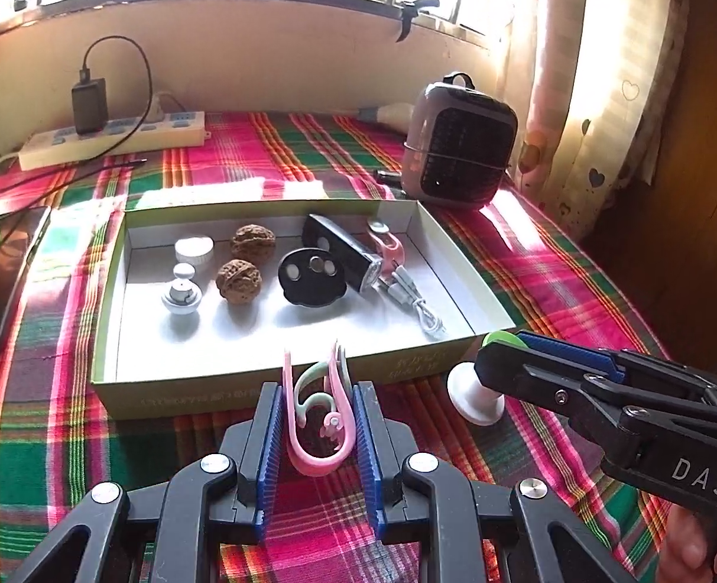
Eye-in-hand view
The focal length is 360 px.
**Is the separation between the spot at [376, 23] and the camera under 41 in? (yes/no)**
yes

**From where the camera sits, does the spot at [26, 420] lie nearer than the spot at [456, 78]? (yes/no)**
yes

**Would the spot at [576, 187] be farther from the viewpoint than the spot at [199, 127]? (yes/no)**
yes

